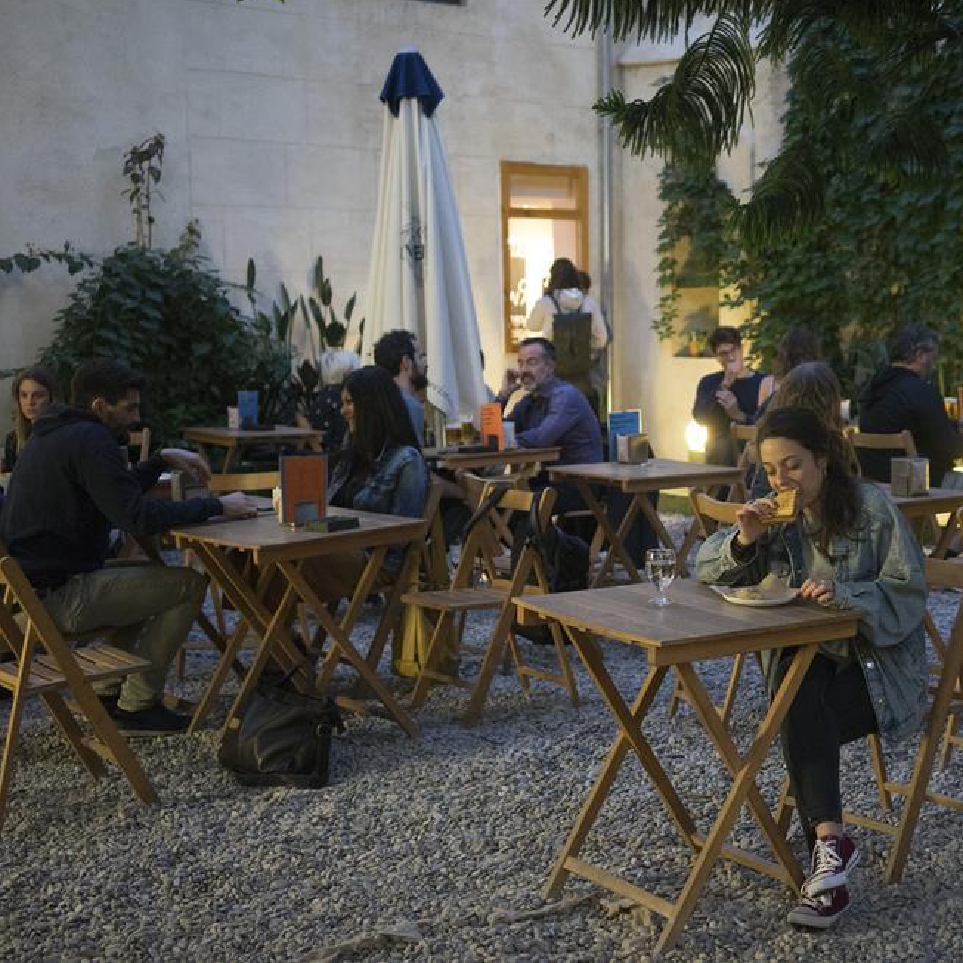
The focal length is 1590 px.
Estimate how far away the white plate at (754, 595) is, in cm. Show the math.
Opposite edges: (714, 592), (798, 593)
True size ≈ 20.3 cm
Apparent size = √((798 - 714)² + (593 - 592)²) = 84 px
Depth = focal length × true size / apparent size = 1590 × 20.3 / 84 = 384.2 cm
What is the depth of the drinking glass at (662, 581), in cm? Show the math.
Opposite edges: (660, 548), (660, 607)
True size ≈ 14.4 cm
Apparent size = 607 - 548 = 59 px
Depth = focal length × true size / apparent size = 1590 × 14.4 / 59 = 388.1 cm
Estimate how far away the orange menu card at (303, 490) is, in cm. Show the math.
Opposite edges: (302, 454), (302, 524)
True size ≈ 24.1 cm
Apparent size = 524 - 454 = 70 px
Depth = focal length × true size / apparent size = 1590 × 24.1 / 70 = 547.4 cm
